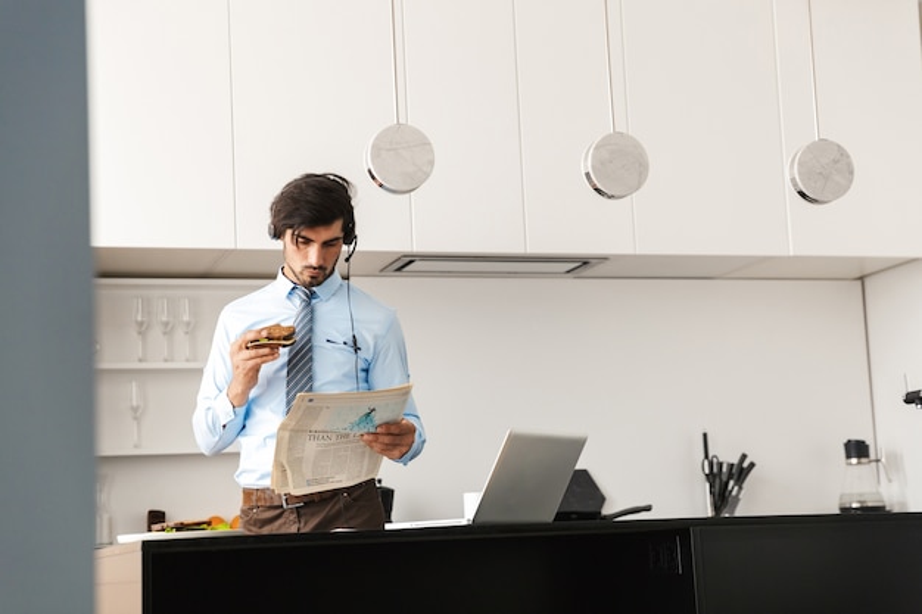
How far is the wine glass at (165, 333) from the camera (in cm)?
431.6
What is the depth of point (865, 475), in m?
4.910
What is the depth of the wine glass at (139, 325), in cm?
428.5
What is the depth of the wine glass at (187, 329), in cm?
434.0
